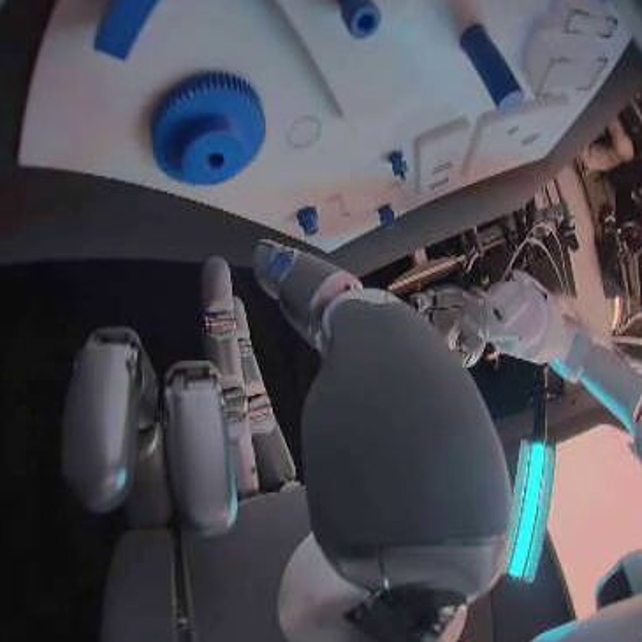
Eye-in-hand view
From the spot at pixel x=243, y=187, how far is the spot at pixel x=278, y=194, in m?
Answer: They're about 0.037 metres apart.
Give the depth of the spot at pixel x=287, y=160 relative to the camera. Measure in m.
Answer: I'd say 0.163 metres.
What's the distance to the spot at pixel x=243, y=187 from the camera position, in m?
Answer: About 0.169 metres.
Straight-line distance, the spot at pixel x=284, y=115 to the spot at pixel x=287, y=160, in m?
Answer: ~0.040 metres
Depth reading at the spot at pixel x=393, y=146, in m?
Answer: 0.187 metres from the camera.
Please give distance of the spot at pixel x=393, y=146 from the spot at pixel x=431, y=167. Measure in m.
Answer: Close to 0.065 metres.
